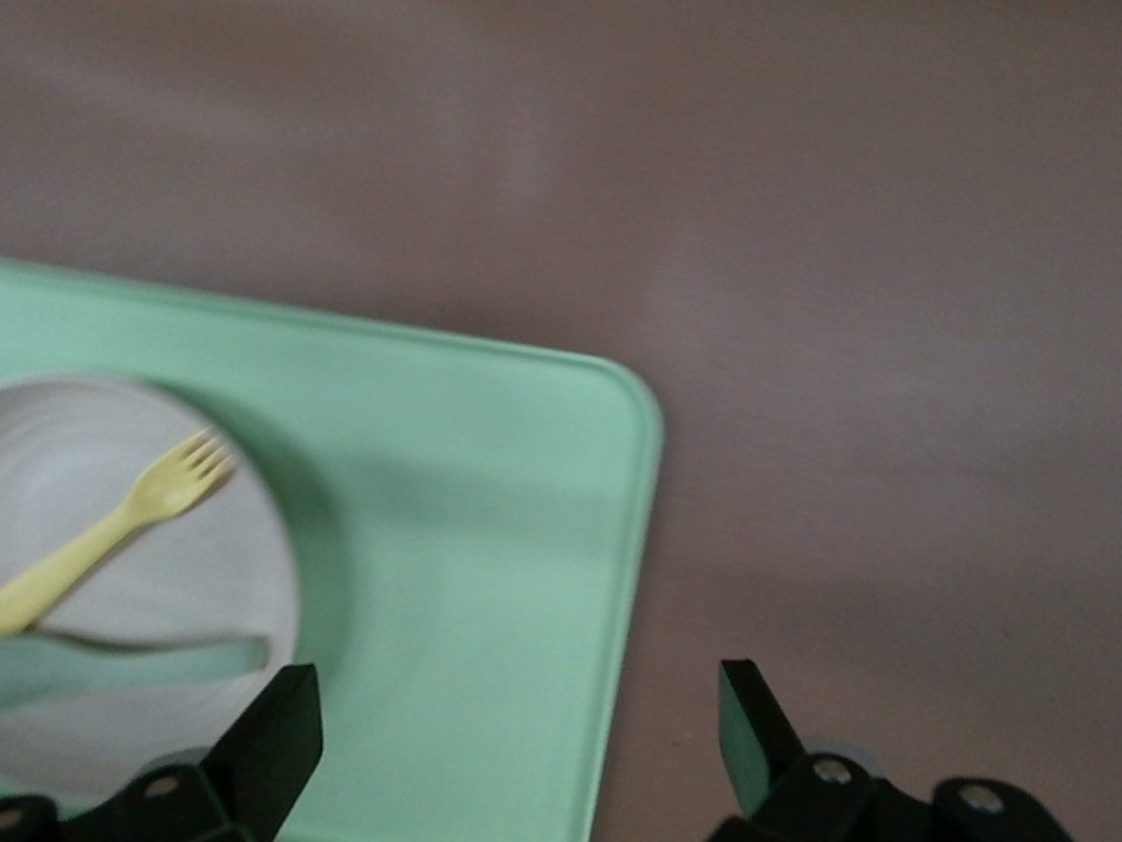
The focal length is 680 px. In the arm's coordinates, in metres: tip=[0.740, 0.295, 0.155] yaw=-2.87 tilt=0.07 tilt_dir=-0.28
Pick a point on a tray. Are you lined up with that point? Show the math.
Tray: at (461, 481)
Going straight down, the gripper lands at: (558, 526)
Error right in the image ~ -0.044 m
Error up in the image ~ 0.022 m
Image right, in the arm's axes = (cos(yaw), sin(yaw)) = (cos(-2.87), sin(-2.87)) = (-0.963, -0.268)
Image up, in the arm's axes = (-sin(yaw), cos(yaw)) = (0.268, -0.963)
Move = error right * image right + error up * image up = -0.044 * (-0.963, -0.268) + 0.022 * (0.268, -0.963) = (0.048, -0.009) m
New position = tip + move = (0.740, 0.295) + (0.048, -0.009) = (0.788, 0.286) m
Length of the move = sqrt(0.048**2 + (-0.009)**2) = 0.049 m
Lined up (within 0.02 m)? 0.049 >= 0.02, so no
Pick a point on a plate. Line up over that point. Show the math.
Plate: at (207, 574)
Going straight down, the gripper lands at: (558, 526)
Error right in the image ~ -0.166 m
Error up in the image ~ -0.022 m
Image right, in the arm's axes = (cos(yaw), sin(yaw)) = (cos(-2.87), sin(-2.87)) = (-0.963, -0.268)
Image up, in the arm's axes = (-sin(yaw), cos(yaw)) = (0.268, -0.963)
Move = error right * image right + error up * image up = -0.166 * (-0.963, -0.268) + (-0.022) * (0.268, -0.963) = (0.154, 0.066) m
New position = tip + move = (0.740, 0.295) + (0.154, 0.066) = (0.894, 0.361) m
Length of the move = sqrt(0.154**2 + 0.066**2) = 0.168 m
Lined up already (within 0.02 m)? 0.168 >= 0.02, so no
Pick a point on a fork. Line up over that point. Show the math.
Fork: at (188, 472)
Going straight down, the gripper lands at: (558, 526)
Error right in the image ~ -0.168 m
Error up in the image ~ 0.027 m
Image right, in the arm's axes = (cos(yaw), sin(yaw)) = (cos(-2.87), sin(-2.87)) = (-0.963, -0.268)
Image up, in the arm's axes = (-sin(yaw), cos(yaw)) = (0.268, -0.963)
Move = error right * image right + error up * image up = -0.168 * (-0.963, -0.268) + 0.027 * (0.268, -0.963) = (0.169, 0.019) m
New position = tip + move = (0.740, 0.295) + (0.169, 0.019) = (0.909, 0.314) m
Length of the move = sqrt(0.169**2 + 0.019**2) = 0.170 m
Lined up already (within 0.02 m)? 0.170 >= 0.02, so no
